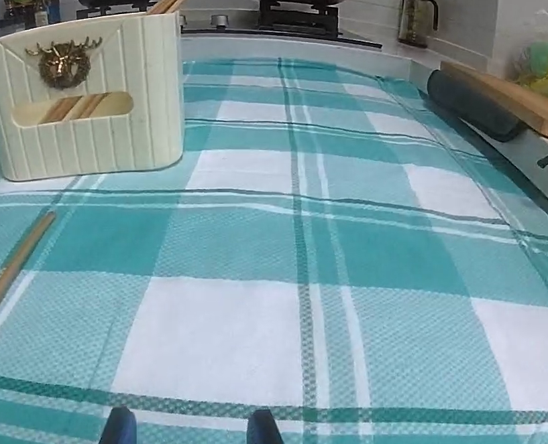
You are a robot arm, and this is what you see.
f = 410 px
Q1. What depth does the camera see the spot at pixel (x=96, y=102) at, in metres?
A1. 0.277 metres

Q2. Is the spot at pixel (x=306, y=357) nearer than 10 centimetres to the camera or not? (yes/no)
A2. no

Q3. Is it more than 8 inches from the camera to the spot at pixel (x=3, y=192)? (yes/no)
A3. yes

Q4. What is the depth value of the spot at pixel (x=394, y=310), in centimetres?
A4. 19.8 centimetres

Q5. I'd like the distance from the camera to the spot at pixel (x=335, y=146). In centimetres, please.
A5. 38.5 centimetres

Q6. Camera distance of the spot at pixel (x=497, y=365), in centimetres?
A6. 17.2 centimetres

